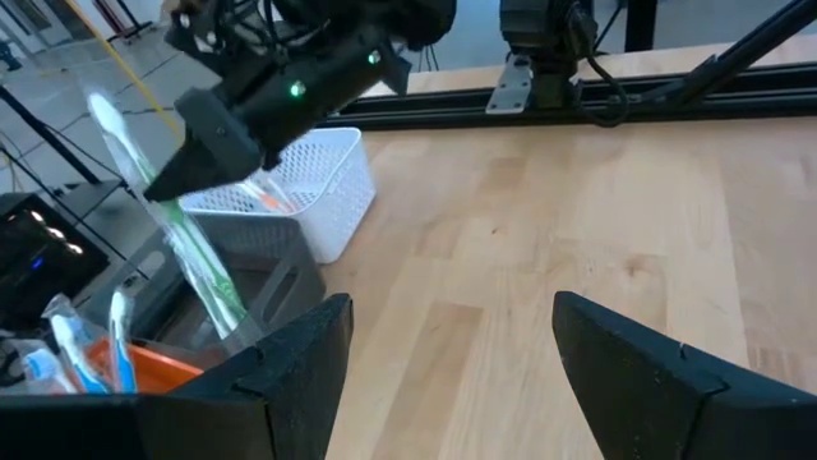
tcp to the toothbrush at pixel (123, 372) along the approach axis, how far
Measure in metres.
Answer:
0.188 meters
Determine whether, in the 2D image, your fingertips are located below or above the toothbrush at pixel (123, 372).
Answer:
Above
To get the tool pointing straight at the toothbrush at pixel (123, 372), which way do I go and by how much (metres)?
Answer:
Left 0.255 meters, down 0.173 meters
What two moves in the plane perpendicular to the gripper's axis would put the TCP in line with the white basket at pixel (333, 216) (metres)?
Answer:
Left 0.092 meters, down 0.074 meters
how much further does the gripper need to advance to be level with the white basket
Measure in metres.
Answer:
0.314 meters
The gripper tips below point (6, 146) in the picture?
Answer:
Yes
